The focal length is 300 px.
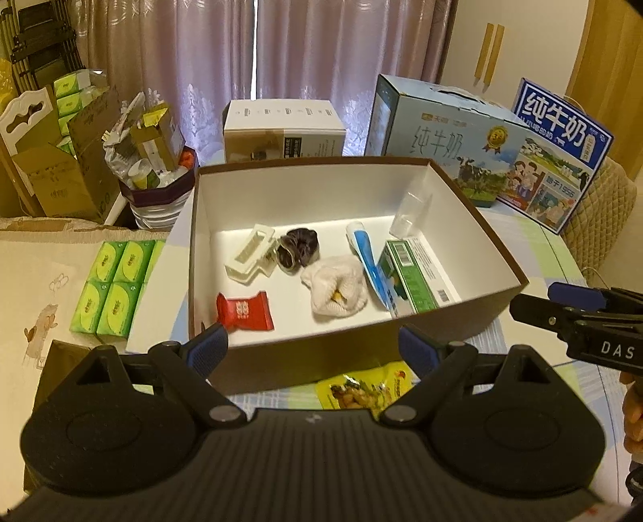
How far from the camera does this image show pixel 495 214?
541 millimetres

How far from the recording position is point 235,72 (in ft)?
3.767

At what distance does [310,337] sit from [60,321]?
29.47 inches

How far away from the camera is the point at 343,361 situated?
10.63 inches

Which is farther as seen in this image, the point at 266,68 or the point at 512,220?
the point at 266,68

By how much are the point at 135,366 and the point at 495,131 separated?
0.556 meters

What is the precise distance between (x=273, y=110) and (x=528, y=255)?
53.2cm

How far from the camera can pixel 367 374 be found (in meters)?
0.309

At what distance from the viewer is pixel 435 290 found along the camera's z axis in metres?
0.349

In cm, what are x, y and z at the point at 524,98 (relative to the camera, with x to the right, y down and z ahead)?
(40.6, -30.3, 41.5)

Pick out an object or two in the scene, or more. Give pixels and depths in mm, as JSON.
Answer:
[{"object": "blue tube", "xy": [366, 251], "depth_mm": 394}, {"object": "yellow snack packet", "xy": [364, 390], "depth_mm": 292}, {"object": "green carton", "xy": [410, 275], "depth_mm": 339}, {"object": "dark scrunchie", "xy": [299, 249], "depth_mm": 401}, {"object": "red sachet", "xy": [243, 311], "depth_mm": 323}, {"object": "filled bin", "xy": [158, 193], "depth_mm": 860}]

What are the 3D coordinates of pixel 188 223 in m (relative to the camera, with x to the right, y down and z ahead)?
(-0.196, -0.049, 0.441)

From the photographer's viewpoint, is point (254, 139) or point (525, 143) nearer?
point (254, 139)

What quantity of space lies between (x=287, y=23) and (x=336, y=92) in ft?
1.328

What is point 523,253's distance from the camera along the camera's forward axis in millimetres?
472

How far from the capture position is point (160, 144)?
805mm

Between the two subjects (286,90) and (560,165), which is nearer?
(560,165)

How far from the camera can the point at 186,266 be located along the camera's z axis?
1.272ft
